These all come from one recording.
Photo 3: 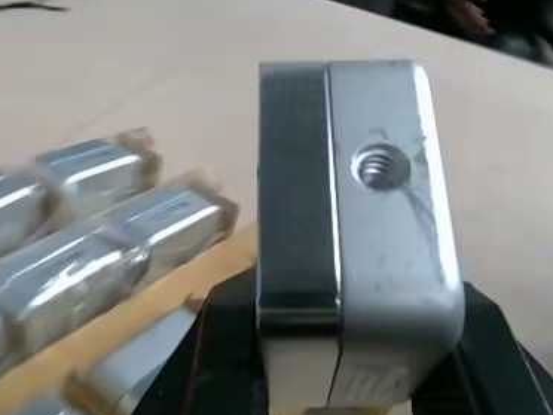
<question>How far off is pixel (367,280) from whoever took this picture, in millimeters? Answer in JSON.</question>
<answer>{"result_mm": 66}</answer>
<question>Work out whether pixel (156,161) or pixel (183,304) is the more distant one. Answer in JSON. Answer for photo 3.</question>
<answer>{"result": "pixel (156,161)"}</answer>
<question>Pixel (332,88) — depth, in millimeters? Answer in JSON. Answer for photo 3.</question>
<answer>{"result_mm": 80}</answer>
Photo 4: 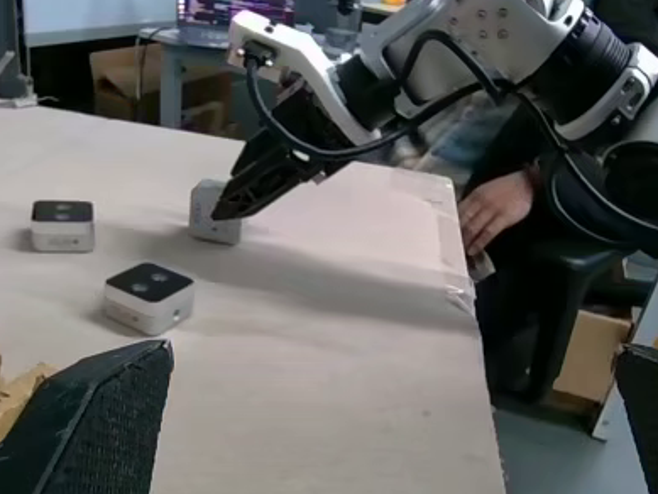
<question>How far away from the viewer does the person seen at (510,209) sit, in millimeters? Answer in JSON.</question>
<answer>{"result_mm": 820}</answer>
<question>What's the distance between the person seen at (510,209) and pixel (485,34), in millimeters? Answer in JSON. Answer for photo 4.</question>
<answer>{"result_mm": 453}</answer>
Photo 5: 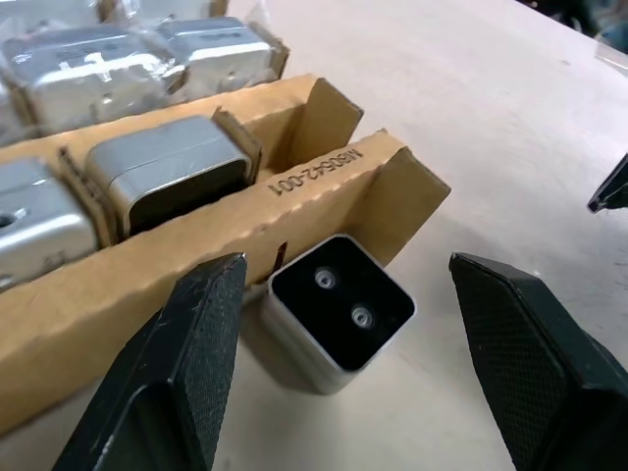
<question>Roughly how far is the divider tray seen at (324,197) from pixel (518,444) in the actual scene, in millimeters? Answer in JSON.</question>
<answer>{"result_mm": 85}</answer>
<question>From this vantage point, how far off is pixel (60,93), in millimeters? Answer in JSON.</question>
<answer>{"result_mm": 112}</answer>
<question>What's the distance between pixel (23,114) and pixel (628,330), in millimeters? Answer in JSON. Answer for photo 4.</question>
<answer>{"result_mm": 1387}</answer>
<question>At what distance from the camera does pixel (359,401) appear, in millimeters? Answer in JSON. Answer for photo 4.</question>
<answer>{"result_mm": 341}</answer>
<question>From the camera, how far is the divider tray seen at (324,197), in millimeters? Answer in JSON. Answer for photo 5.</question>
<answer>{"result_mm": 130}</answer>
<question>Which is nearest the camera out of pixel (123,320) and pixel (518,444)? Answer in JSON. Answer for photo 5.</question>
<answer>{"result": "pixel (518,444)"}</answer>
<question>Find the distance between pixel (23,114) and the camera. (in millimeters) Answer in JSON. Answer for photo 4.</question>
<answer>{"result_mm": 743}</answer>
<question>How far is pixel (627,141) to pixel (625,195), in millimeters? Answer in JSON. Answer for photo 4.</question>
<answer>{"result_mm": 33}</answer>
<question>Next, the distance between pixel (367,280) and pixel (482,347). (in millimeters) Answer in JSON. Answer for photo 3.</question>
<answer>{"result_mm": 16}</answer>
